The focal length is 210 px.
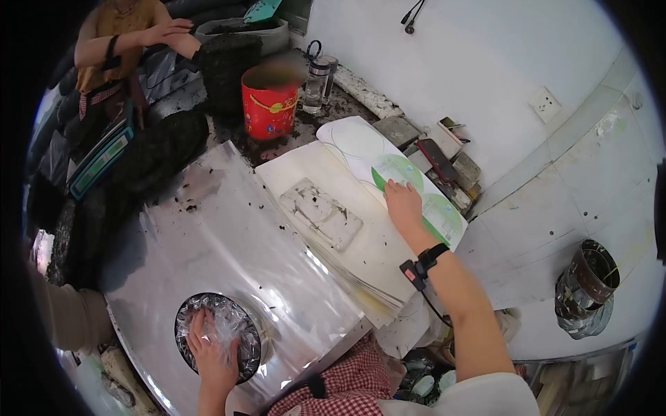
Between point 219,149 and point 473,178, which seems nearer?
point 219,149

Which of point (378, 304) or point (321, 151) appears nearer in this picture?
point (378, 304)

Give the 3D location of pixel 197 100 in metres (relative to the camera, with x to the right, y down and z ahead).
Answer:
(-0.601, -0.442, 0.606)

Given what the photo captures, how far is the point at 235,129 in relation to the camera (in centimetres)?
57.9

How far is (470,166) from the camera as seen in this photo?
2.107 feet

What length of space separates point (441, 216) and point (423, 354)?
3.213 feet

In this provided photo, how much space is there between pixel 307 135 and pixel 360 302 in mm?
507

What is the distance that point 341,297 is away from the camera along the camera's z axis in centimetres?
44.1

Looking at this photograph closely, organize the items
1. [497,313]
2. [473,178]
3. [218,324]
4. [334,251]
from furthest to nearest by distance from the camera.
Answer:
[497,313] → [473,178] → [334,251] → [218,324]

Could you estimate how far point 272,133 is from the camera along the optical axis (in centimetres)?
57.3

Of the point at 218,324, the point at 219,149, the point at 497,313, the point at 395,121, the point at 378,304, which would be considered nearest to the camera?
the point at 218,324

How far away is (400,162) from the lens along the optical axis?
58.9cm

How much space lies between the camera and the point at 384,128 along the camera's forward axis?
2.210 ft

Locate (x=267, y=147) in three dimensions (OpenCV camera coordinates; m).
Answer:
(-0.239, -0.191, 0.580)

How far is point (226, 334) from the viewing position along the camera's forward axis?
0.28m

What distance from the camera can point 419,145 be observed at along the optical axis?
620mm

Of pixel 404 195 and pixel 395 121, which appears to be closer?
pixel 404 195

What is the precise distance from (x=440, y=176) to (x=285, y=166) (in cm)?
46.3

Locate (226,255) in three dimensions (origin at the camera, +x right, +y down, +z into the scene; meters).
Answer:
(-0.275, 0.101, 0.418)

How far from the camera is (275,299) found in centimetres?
40.4

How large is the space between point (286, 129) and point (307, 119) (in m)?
0.11

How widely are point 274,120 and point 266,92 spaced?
0.10m

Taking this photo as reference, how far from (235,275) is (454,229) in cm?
55.2
